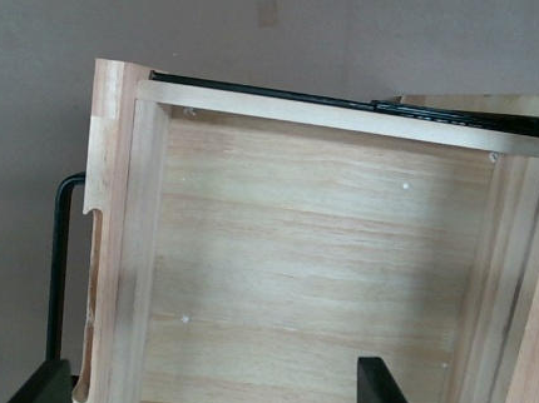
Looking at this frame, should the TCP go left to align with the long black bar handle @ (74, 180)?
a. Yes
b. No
a.
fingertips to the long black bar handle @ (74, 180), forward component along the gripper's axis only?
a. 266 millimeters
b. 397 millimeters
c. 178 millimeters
c.
